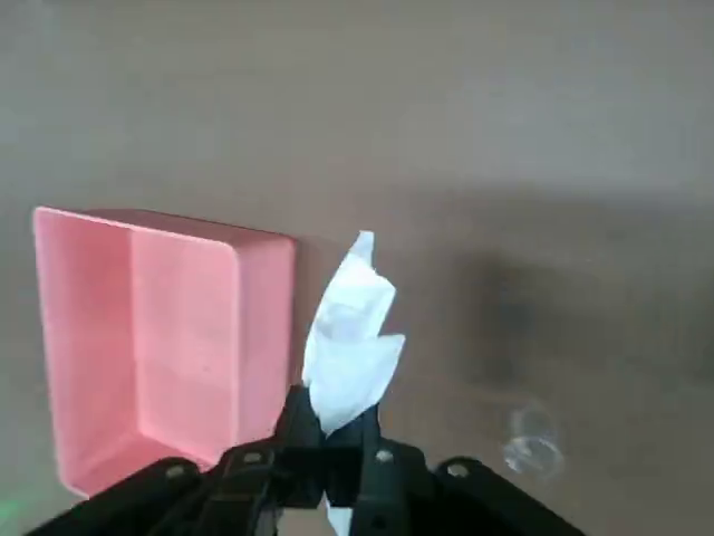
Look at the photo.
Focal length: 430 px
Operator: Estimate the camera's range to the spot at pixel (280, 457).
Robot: I'd estimate 11.0 centimeters.
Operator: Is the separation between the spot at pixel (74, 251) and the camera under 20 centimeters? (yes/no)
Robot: no
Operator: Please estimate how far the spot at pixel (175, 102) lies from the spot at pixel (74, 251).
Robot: 19.0 centimeters or so.
